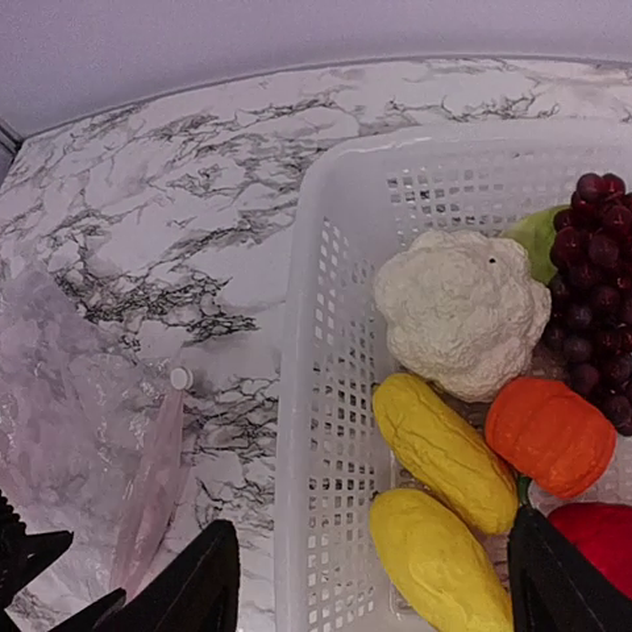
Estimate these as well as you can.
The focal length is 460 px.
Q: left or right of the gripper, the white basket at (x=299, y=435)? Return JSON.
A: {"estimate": "left"}
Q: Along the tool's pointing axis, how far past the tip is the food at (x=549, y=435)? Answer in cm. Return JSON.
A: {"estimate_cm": 10.6}
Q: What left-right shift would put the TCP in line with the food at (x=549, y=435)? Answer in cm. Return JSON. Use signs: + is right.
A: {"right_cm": 9.6}
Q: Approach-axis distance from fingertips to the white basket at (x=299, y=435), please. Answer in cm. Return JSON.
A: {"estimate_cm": 11.1}
